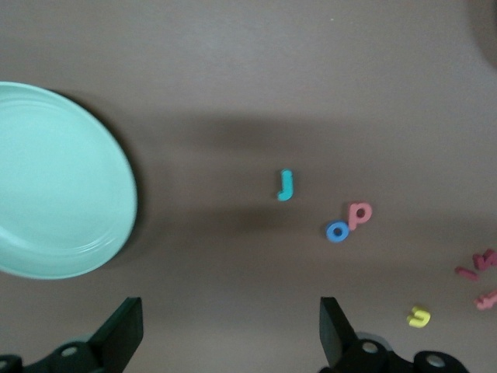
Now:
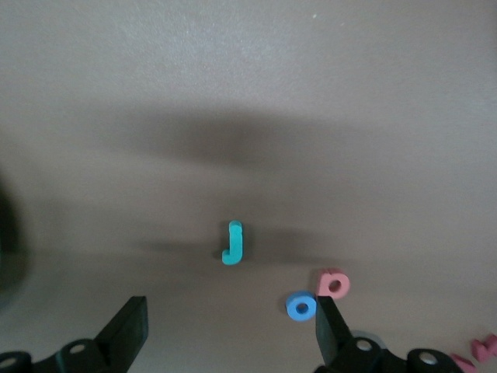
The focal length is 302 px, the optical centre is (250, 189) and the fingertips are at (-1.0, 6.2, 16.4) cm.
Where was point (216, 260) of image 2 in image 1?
[273, 199]
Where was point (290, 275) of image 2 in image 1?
[327, 207]
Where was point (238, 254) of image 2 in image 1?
[289, 193]
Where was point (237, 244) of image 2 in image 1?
[288, 187]
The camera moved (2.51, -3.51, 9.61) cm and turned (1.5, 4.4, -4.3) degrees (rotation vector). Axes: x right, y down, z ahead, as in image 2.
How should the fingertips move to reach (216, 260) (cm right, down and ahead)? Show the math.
Same point in image 1: (273, 199)
Lens distortion: small
Corrected for the turn = (273, 199) rotated by (-1.5, -4.4, 4.3) degrees = (249, 208)
Disparity in y = 208 − 260 = -52 px
Pixels from centre = 208 − 189 = 19 px
Depth = (focal length × move down − pixels from centre × move ahead) ÷ disparity = (302 × (-3.51) − 19 × 9.61) ÷ (-52) = (-1060.02 − 182.59) ÷ (-52) = -1242.61 ÷ (-52) = 23.9 cm
Right of the camera = (x − centre x) × depth ÷ focal length = (216 − 250) × 23.9 ÷ 302 = -2.7 cm
Down from the camera = (y − centre y) × depth ÷ focal length = (260 − 189) × 23.9 ÷ 302 = 5.6 cm
From the fingertips = (right, down, depth) − fingertips = (-2.7, 5.6, 23.9) − (-1.0, 6.2, 16.4) = (-1.7, -0.6, 7.5) cm
Is that point where the fingertips would close? no
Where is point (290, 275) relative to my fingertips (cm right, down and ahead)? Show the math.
Same point in image 1: (327, 207)
Lens distortion: small
Corrected for the turn = (327, 207) rotated by (-1.5, -4.4, 4.3) degrees = (301, 219)
Disparity in y = 219 − 275 = -56 px
Pixels from centre = 219 − 189 = 30 px
Depth = (focal length × move down − pixels from centre × move ahead) ÷ disparity = (302 × (-3.51) − 30 × 9.61) ÷ (-56) = (-1060.02 − 288.3) ÷ (-56) = -1348.32 ÷ (-56) = 24.1 cm
Right of the camera = (x − centre x) × depth ÷ focal length = (290 − 250) × 24.1 ÷ 302 = 3.2 cm
Down from the camera = (y − centre y) × depth ÷ focal length = (275 − 189) × 24.1 ÷ 302 = 6.9 cm
From the fingertips = (right, down, depth) − fingertips = (3.2, 6.9, 24.1) − (-1.0, 6.2, 16.4) = (4.2, 0.7, 7.7) cm
Is that point where the fingertips would close? no
